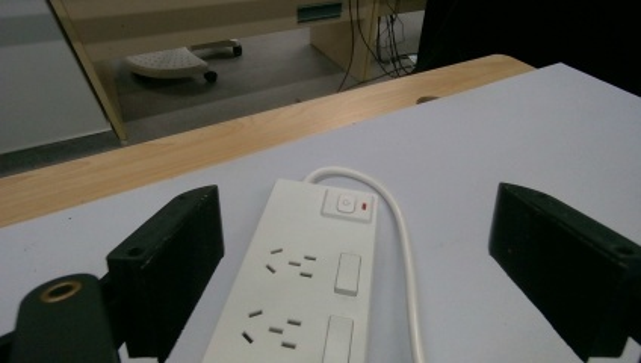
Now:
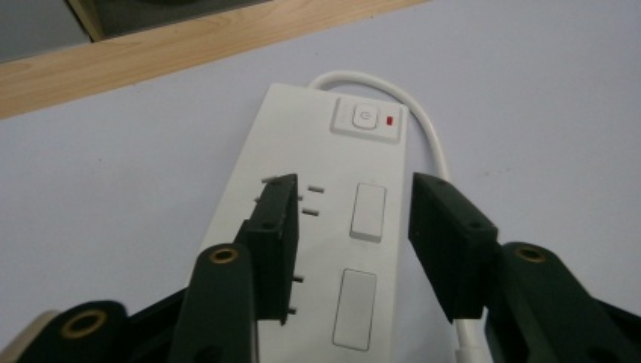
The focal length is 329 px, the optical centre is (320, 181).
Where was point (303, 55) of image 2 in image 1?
[300, 154]
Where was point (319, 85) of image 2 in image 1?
[313, 179]
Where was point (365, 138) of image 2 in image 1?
[346, 219]
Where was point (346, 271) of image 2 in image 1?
[332, 317]
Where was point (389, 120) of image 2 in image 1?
[363, 205]
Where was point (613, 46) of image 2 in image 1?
[538, 143]
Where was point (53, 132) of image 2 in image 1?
[111, 216]
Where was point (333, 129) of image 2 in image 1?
[322, 213]
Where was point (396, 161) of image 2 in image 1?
[369, 236]
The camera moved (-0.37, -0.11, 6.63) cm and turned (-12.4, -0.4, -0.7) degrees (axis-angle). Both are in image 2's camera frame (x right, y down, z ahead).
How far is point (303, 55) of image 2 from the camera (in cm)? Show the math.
Same point in image 1: (300, 154)
Lens distortion: small
Without the rotation = (300, 154) rotated by (12.4, 0.4, 0.7) degrees = (302, 80)
Parallax in y = 80 − 55 = 25 px
Pixels from centre = 80 − 181 = -101 px
Depth = (focal length × move down − pixels from centre × move ahead) / parallax = (329 × (-0.11) − (-101) × 6.63) / 25 = (-36.19 − (-669.63)) / 25 = 633.44 / 25 = 25.3 cm
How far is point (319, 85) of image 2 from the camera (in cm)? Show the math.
Same point in image 1: (313, 179)
Lens distortion: small
Without the rotation = (313, 179) rotated by (12.4, 0.4, 0.7) degrees = (316, 106)
Parallax in y = 106 − 85 = 21 px
Pixels from centre = 106 − 181 = -75 px
Depth = (focal length × move down − pixels from centre × move ahead) / parallax = (329 × (-0.11) − (-75) × 6.63) / 21 = (-36.19 − (-497.25)) / 21 = 461.06 / 21 = 22.0 cm
